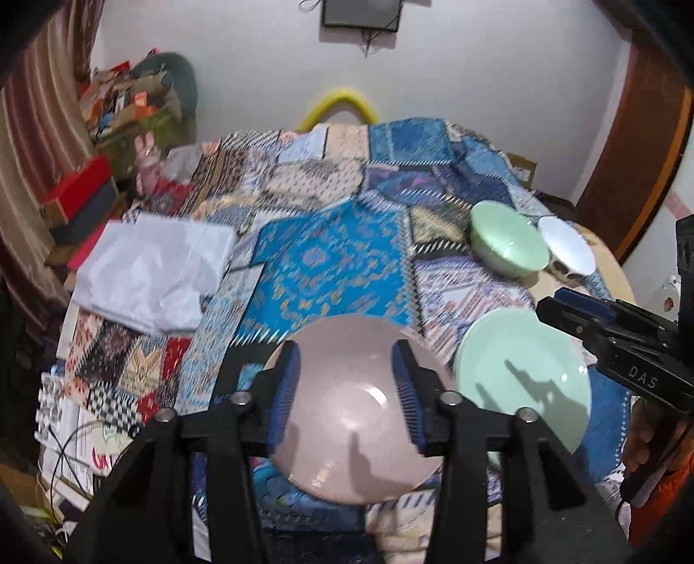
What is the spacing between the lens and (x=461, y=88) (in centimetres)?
119.9

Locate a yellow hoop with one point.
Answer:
[340,97]

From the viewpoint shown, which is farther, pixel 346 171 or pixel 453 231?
pixel 346 171

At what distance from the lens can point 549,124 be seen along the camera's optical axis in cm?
127.6

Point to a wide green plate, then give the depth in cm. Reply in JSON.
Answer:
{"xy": [520, 382], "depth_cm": 22.8}

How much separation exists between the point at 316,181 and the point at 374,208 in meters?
0.211

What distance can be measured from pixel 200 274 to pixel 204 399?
1.066 ft

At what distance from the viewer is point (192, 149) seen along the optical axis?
0.719 meters

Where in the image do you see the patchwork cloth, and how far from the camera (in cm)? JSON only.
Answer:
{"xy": [321, 260], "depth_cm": 34.8}

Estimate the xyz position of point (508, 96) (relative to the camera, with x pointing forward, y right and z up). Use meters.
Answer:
(1.187, 1.049, 1.201)

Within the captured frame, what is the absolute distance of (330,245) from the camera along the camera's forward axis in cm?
36.8

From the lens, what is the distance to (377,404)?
221mm

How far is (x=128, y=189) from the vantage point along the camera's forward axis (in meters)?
0.737

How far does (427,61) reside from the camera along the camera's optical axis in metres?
1.091

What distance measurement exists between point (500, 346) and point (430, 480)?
161mm

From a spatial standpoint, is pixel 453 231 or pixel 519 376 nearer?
pixel 519 376

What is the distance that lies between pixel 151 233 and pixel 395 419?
2.110 feet

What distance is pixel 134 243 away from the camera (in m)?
0.489

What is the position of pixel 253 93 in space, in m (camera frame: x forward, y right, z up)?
(1.202, -0.552, 1.092)

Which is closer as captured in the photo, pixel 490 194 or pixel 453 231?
pixel 453 231

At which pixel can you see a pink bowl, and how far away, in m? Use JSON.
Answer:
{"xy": [351, 408], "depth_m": 0.216}
